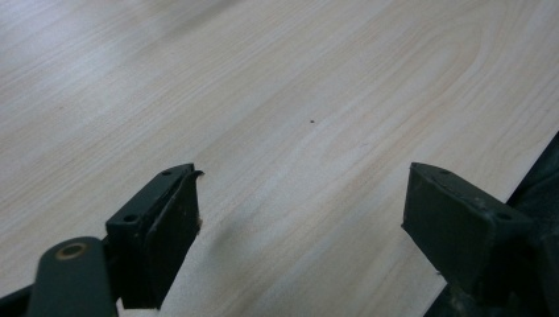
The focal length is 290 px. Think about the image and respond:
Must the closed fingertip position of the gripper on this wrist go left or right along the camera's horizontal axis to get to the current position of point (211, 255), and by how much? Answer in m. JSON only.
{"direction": "left", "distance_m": 0.037}

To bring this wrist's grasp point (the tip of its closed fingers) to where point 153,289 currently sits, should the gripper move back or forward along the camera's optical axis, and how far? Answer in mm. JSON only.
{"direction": "back", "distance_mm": 47}

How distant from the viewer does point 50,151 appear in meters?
0.139

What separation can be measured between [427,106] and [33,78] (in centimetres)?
21.4

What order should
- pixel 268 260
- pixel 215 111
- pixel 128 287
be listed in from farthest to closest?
1. pixel 215 111
2. pixel 268 260
3. pixel 128 287

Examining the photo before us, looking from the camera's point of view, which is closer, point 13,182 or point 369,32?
point 13,182

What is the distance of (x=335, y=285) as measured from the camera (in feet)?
0.356

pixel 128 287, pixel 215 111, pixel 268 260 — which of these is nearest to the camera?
pixel 128 287

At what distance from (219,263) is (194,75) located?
99 millimetres

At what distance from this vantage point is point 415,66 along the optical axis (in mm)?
153

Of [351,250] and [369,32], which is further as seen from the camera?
[369,32]

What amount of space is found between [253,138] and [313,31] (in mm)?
78

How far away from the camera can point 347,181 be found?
0.415 feet

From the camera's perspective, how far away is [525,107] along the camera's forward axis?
0.139m

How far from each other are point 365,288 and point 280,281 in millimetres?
32

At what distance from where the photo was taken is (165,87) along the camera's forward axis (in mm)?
153

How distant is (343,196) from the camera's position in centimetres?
12.4

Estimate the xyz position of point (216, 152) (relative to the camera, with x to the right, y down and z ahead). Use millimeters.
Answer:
(-30, -3, 135)

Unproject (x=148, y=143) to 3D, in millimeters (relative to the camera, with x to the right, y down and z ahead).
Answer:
(-64, -8, 139)

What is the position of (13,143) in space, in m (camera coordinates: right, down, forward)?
(-0.132, -0.008, 0.142)

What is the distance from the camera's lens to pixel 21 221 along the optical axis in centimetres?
12.4

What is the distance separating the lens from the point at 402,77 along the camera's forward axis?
0.493 ft

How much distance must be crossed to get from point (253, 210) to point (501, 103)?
132mm

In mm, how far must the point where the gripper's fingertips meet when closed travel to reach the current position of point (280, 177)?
18

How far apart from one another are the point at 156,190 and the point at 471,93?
0.153 m

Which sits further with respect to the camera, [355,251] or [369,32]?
[369,32]

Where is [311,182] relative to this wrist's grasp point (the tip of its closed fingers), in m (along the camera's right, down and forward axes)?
(0.005, 0.003, 0.013)
